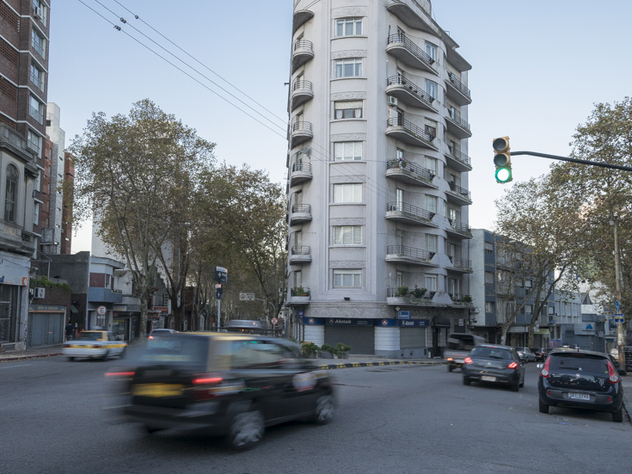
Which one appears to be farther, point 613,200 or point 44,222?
point 44,222

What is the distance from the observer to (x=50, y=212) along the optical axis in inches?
2573

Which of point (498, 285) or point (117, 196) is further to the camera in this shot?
point (498, 285)

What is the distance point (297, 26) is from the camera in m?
49.7

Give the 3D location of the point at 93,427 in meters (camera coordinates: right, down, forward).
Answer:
(-3.43, 2.92, 9.90)

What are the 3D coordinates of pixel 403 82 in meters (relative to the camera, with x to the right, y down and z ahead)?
(6.39, -11.33, 47.71)

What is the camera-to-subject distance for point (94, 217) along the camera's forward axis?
46436mm

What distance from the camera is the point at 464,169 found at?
56.1 meters

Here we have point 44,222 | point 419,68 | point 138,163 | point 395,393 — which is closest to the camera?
point 395,393

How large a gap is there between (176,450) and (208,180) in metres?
38.1

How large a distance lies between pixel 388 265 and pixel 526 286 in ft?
129

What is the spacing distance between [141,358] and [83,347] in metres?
20.4

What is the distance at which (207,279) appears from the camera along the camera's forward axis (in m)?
62.7

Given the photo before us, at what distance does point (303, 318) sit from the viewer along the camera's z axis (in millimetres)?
45902

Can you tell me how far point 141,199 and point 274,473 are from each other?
39.3 meters

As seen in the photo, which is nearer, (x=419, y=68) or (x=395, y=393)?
(x=395, y=393)

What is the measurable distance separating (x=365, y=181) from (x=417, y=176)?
482 cm

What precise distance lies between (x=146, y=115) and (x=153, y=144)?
2.10 meters

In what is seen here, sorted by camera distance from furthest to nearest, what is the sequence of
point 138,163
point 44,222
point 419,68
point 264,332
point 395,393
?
1. point 44,222
2. point 419,68
3. point 138,163
4. point 264,332
5. point 395,393

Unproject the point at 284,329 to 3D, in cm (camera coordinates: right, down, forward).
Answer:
(-299, 855, 6066)

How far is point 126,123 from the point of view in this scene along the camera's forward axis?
41742 mm

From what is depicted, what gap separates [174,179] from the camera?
43.7m

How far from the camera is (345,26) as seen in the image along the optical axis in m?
46.5
